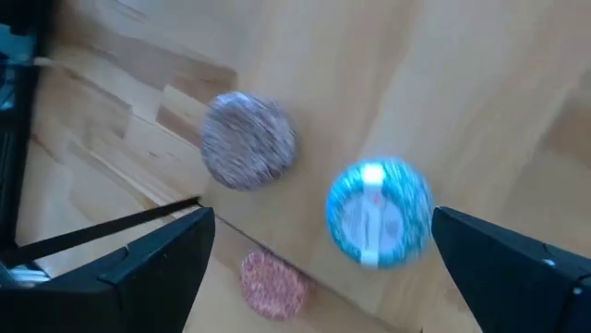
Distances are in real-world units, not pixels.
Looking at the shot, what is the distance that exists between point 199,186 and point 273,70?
16.3 cm

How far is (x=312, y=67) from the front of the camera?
0.20m

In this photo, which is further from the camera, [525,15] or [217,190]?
[217,190]

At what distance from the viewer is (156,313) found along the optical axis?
0.07m

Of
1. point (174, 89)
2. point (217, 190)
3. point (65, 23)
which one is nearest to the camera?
point (217, 190)

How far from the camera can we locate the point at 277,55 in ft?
0.69

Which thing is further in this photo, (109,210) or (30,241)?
(30,241)

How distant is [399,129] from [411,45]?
0.162 feet

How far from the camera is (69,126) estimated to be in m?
0.39

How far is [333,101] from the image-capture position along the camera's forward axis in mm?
198

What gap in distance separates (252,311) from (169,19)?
314mm

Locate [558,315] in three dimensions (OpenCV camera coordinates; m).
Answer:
(0.053, 0.031, 0.061)

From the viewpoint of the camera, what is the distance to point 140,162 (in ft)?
1.14

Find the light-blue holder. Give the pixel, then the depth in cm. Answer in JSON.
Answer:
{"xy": [379, 213], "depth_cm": 15.0}

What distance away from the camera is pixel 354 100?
192mm

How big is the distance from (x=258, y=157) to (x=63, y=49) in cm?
37.0

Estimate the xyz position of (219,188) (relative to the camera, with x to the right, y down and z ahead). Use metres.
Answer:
(-0.068, 0.019, 0.247)

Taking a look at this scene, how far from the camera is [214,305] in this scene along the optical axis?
0.33 metres
